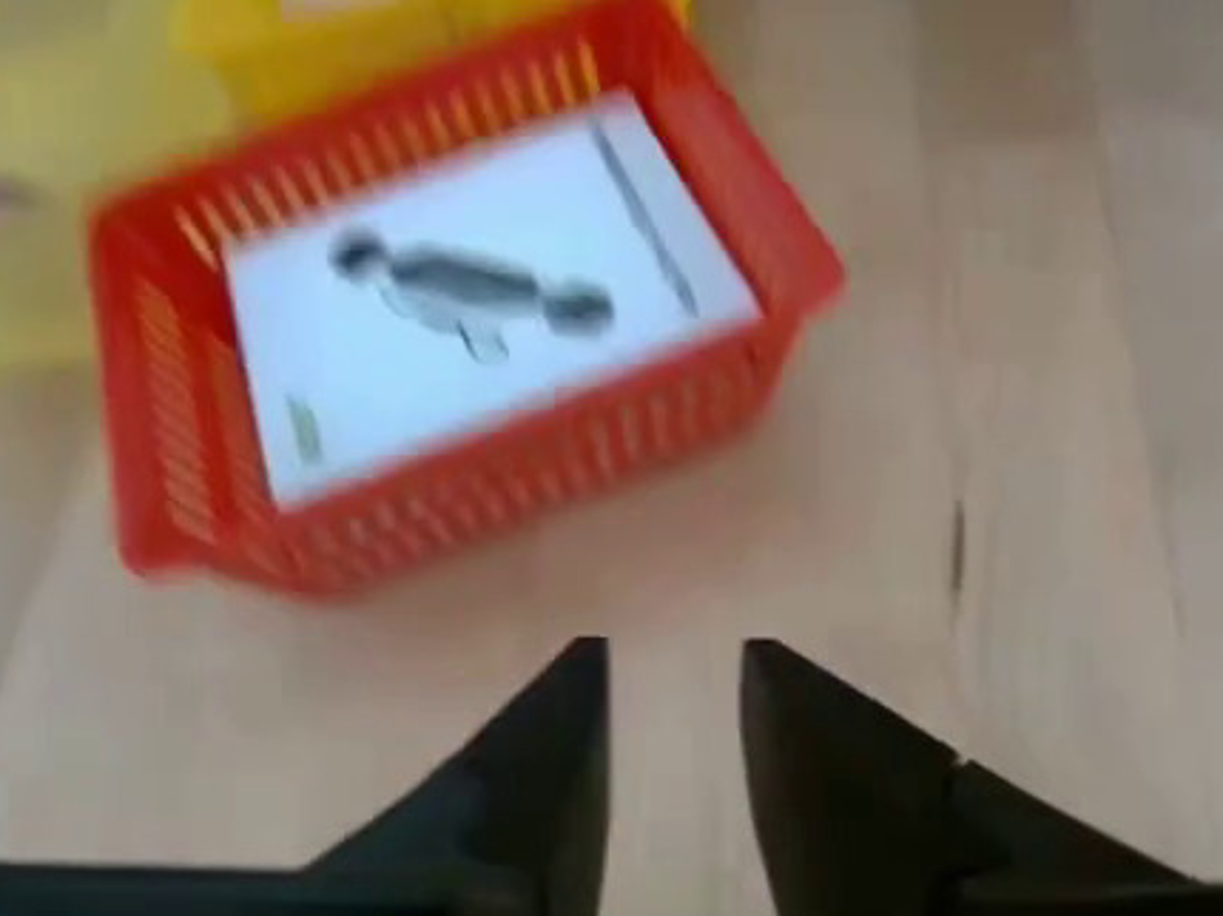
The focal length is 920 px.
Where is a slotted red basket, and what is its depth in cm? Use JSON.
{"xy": [203, 522], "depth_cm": 20.6}
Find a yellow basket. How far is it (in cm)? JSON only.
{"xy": [291, 58], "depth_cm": 25.2}
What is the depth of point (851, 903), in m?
0.07
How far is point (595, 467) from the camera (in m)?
0.22
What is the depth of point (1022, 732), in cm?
18.9
